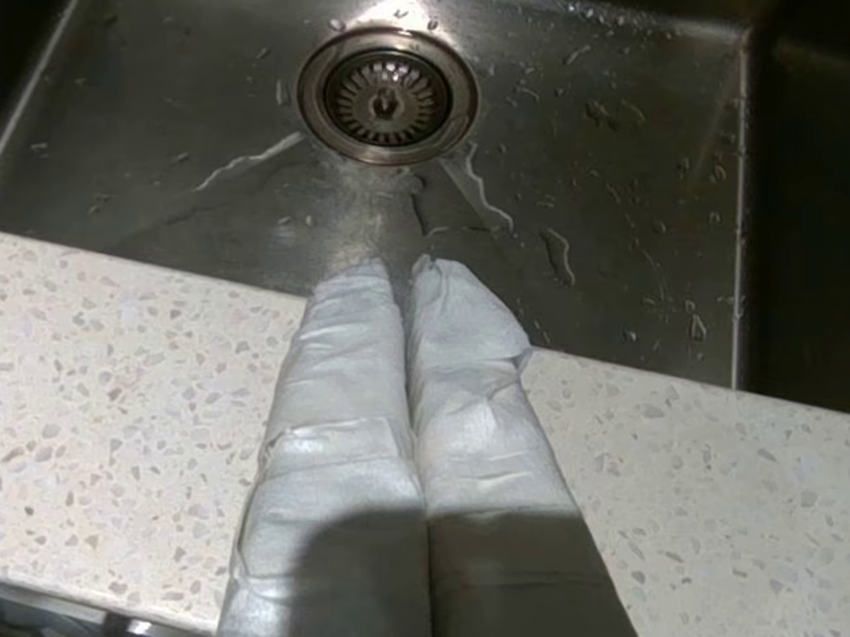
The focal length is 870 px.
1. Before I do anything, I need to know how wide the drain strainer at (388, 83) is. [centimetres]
I'd say 12.2 cm.
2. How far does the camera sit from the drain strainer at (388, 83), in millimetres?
The camera is 613 mm from the drain strainer at (388, 83).
